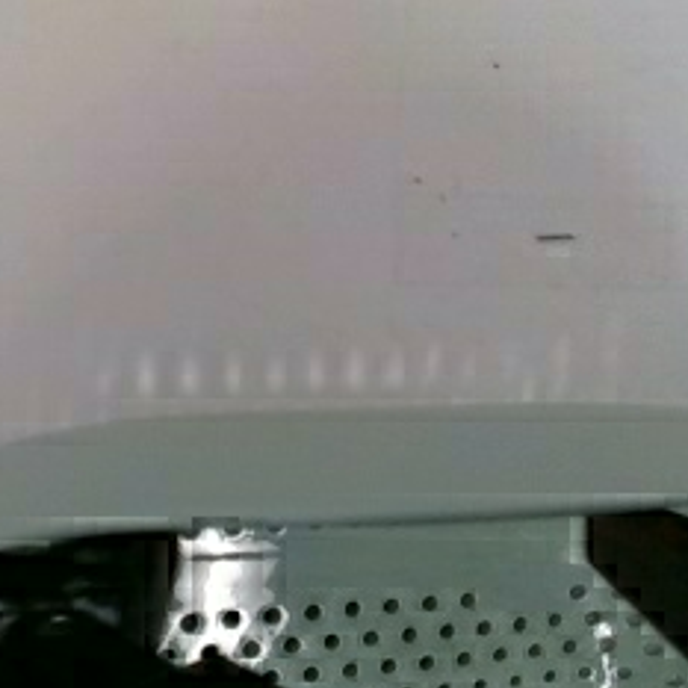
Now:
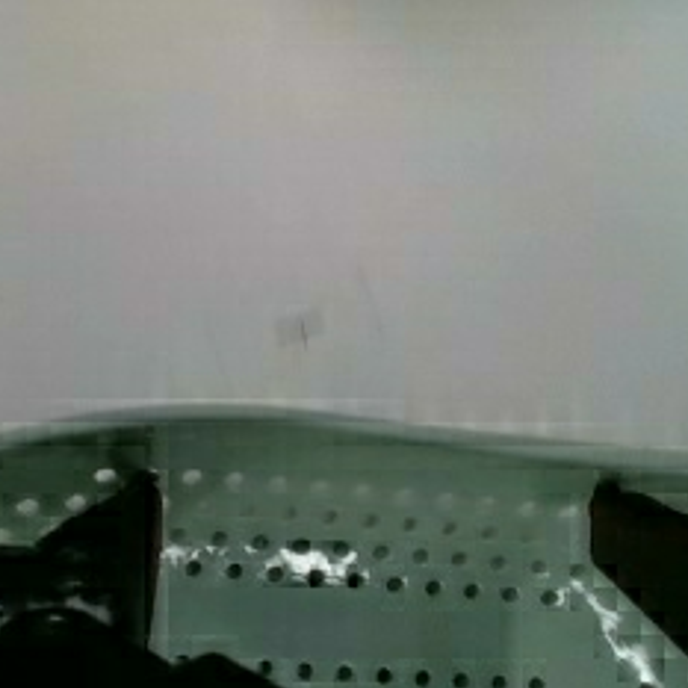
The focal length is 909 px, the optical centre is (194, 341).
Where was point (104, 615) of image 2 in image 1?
on the gripper
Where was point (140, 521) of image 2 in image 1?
on the gripper
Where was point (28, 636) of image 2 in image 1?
on the gripper
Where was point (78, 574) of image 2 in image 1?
on the gripper
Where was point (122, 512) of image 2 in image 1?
on the gripper
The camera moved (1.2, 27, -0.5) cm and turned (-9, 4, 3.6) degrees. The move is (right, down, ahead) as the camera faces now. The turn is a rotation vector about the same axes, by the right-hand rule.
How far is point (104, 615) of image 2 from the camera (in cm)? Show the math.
In image 1: it moves with the camera, so can't triangulate
Depth ≈ 10.8 cm
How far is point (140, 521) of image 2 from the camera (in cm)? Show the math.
In image 1: it moves with the camera, so can't triangulate
Depth ≈ 14.0 cm
